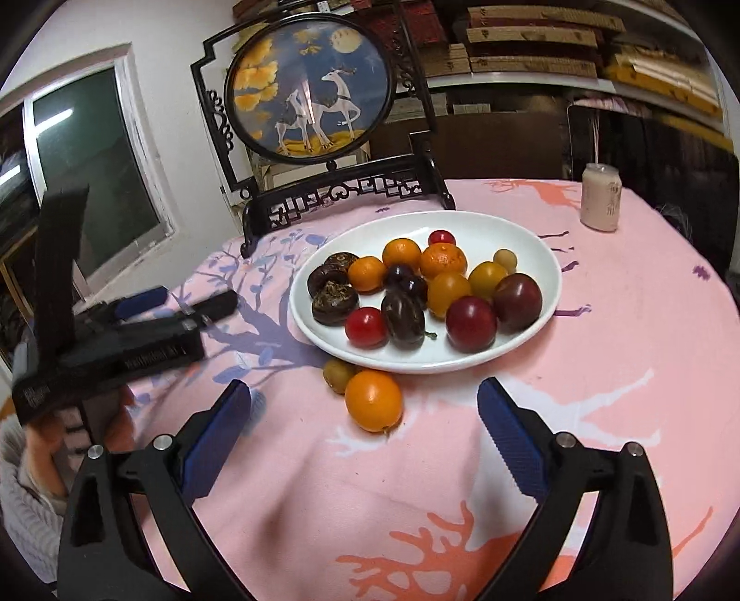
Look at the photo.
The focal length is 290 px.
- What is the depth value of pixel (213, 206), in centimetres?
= 124.4
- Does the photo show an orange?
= yes
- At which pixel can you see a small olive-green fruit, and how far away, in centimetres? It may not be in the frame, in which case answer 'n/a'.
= (338, 376), 19.2 cm
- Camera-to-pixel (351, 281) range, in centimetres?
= 27.6
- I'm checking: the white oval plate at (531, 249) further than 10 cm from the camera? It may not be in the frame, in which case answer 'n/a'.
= yes
